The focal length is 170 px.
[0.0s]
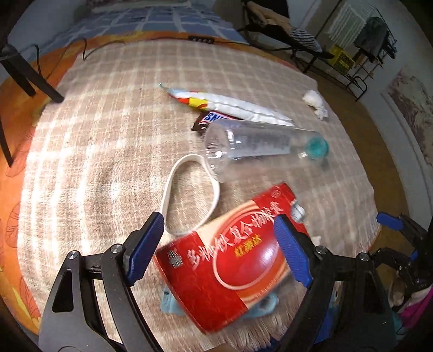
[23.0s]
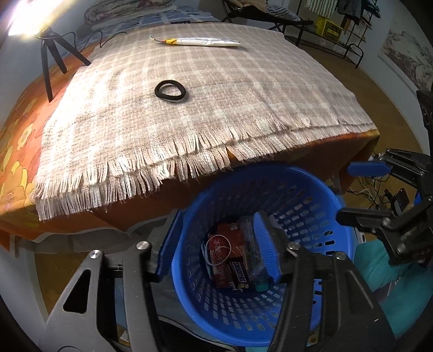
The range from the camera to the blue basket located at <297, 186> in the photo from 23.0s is 23.9 cm.
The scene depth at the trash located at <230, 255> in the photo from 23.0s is 33.6 cm.
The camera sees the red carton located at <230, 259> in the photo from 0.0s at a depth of 11.3 cm.
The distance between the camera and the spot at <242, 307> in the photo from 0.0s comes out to 9.2 cm.
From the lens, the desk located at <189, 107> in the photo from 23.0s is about 18.4 cm away.
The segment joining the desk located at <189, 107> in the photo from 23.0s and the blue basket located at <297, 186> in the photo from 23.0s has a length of 19.4 cm.
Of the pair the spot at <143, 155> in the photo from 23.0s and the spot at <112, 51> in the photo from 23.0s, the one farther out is the spot at <112, 51> in the photo from 23.0s.
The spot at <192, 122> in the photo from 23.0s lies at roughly 17.4 cm from the camera.
